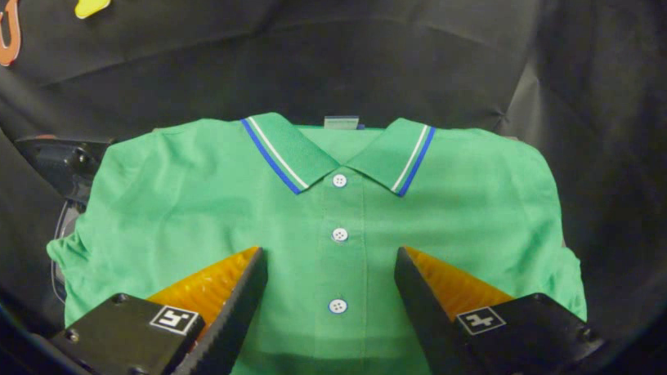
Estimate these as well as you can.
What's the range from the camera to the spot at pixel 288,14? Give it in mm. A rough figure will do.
349 mm
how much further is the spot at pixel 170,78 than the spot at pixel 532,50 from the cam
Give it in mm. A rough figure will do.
107 mm
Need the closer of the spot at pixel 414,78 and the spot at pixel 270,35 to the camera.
the spot at pixel 270,35
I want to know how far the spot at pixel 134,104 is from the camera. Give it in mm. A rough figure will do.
472 mm
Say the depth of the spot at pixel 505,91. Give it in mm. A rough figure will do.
424 mm
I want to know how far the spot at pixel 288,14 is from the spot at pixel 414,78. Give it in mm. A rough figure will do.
290 mm
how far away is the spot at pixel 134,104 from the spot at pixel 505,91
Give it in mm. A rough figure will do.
850 mm
